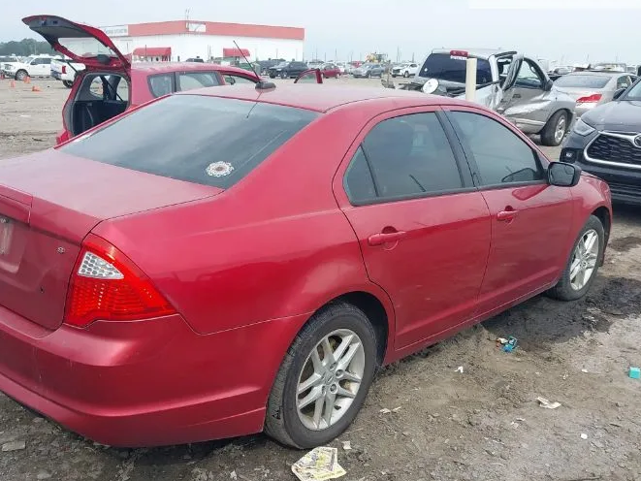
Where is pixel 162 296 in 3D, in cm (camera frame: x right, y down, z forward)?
(-56, 20, 226)

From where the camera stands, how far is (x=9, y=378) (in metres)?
2.53

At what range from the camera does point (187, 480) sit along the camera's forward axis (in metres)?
2.77

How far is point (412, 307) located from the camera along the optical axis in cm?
336

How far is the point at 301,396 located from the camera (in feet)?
9.63

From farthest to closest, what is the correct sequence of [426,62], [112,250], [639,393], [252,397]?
[426,62] → [639,393] → [252,397] → [112,250]

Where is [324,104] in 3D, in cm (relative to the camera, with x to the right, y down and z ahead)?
(2, -68, 326)

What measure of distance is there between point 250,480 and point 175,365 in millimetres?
786

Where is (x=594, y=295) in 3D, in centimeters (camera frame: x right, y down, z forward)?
(224, 45, 538)

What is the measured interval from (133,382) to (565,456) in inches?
82.9

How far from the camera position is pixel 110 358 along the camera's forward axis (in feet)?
7.34

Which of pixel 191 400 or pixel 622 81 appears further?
pixel 622 81

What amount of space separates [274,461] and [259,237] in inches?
43.7

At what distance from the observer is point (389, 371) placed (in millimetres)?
3902

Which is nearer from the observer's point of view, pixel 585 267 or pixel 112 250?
pixel 112 250

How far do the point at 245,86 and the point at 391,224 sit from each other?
136 centimetres

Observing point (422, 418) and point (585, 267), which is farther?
point (585, 267)

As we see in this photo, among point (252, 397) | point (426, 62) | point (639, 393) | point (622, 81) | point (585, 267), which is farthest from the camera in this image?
point (622, 81)

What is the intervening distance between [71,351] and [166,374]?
1.15ft

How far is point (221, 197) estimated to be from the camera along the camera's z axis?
2.58 m

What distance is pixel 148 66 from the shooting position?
789 centimetres

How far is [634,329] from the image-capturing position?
470cm

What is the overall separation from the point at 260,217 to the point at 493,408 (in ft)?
5.93
